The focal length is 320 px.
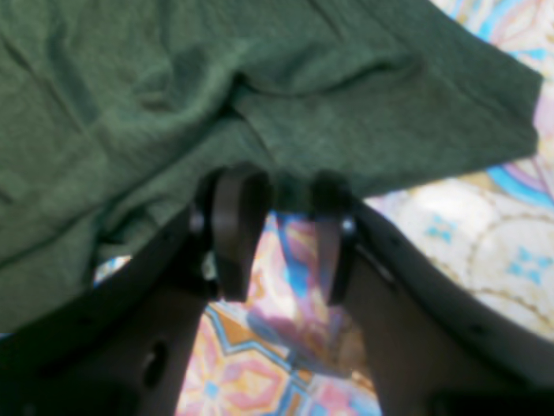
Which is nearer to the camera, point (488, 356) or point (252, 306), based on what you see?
point (488, 356)

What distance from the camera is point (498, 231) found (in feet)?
0.371

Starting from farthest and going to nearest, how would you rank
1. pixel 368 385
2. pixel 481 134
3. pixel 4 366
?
1. pixel 368 385
2. pixel 481 134
3. pixel 4 366

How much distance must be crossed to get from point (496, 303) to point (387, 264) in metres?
0.070

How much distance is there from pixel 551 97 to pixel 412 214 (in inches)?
2.38

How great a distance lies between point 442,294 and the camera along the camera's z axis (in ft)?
0.204

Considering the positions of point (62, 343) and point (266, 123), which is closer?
point (62, 343)

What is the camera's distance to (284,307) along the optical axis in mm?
143

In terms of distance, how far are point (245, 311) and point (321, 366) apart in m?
0.042

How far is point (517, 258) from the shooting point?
4.35 inches

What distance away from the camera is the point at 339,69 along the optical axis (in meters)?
0.114

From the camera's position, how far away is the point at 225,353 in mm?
155

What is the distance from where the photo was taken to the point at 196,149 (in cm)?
13.4

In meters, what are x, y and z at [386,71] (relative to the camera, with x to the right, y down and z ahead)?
(0.039, -0.048, 0.111)

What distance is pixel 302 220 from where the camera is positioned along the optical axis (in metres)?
0.137

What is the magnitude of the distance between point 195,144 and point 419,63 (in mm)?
90

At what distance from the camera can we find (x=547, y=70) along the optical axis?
109mm

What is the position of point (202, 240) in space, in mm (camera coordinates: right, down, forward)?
(-20, 9, 85)

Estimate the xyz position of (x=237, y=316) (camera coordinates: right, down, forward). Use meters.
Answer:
(-0.019, 0.052, 0.153)

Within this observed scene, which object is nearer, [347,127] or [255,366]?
[347,127]

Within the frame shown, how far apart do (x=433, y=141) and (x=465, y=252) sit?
0.044 meters

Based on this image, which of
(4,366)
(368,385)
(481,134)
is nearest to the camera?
(4,366)
